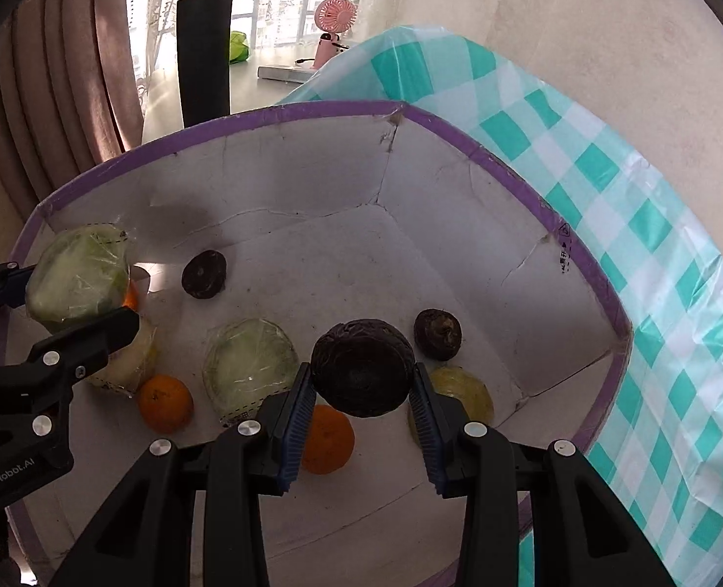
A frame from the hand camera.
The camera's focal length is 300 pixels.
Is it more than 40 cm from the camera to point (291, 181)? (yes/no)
no
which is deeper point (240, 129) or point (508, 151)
point (508, 151)
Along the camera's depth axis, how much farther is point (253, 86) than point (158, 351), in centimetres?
25.9 cm
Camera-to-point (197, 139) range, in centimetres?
16.5 cm
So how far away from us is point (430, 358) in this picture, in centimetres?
21.6 cm
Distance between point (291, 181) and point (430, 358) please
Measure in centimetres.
18.1 cm
